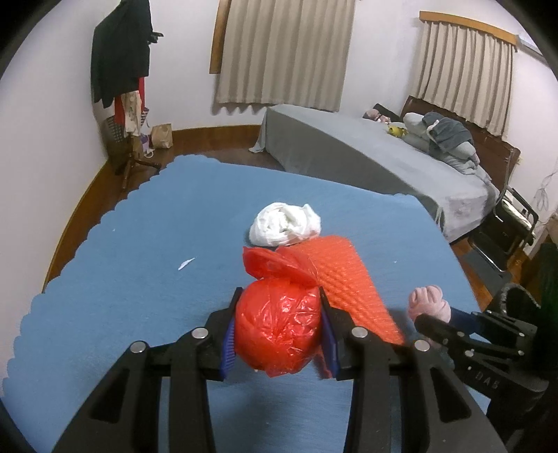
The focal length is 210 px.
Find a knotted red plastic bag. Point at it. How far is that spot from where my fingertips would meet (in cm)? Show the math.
Where the fingertips would meet: at (278, 292), depth ≈ 13.1 cm
Knotted red plastic bag: at (278, 308), depth ≈ 9.4 cm
Ahead = object depth - fingertip depth = 9.4 - 13.1 = -3.7 cm
Right of the fingertips ≈ 0.0 cm
Down from the fingertips ≈ -0.2 cm
Straight-line distance = sqrt(ahead^2 + right^2 + down^2) = sqrt((-3.7)^2 + 0.0^2 + (-0.2)^2) = 3.7 cm
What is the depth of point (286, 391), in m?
0.134
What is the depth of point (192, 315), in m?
0.173
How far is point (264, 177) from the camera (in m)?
0.393
